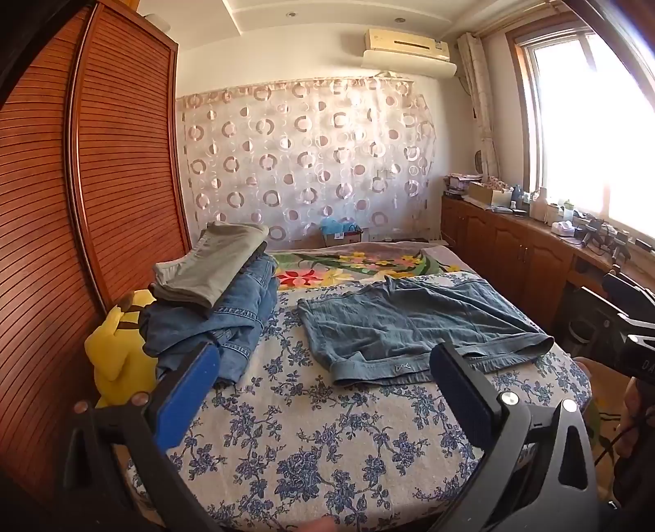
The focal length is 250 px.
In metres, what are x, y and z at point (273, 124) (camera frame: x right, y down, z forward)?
(-0.437, -1.228, 1.810)

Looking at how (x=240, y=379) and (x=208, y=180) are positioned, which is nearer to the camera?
(x=240, y=379)

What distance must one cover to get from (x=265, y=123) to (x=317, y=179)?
0.67m

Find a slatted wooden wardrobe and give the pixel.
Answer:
[82, 184]

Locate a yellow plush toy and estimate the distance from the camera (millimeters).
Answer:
[118,348], 456 millimeters

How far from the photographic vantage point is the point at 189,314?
11.73 inches

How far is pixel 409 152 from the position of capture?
1.96m

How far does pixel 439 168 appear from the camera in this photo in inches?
80.50

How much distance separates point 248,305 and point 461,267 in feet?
4.08

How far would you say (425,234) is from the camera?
2.27m

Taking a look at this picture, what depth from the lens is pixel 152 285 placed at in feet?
1.00

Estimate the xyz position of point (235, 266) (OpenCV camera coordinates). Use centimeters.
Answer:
(-13.5, -0.8, 36.0)

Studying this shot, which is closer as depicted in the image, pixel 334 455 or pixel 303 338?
pixel 334 455

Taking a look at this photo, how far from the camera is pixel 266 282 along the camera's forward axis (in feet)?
1.38

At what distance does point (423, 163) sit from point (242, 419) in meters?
2.31

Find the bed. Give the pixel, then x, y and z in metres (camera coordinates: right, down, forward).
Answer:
(327, 458), at (0.002, 0.198, 0.212)

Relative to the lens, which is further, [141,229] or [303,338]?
[141,229]

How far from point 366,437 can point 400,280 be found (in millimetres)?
365

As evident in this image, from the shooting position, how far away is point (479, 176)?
5.923 feet

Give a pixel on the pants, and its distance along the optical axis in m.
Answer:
[413, 327], 0.406 m

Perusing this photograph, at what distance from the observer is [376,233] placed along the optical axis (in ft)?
7.38
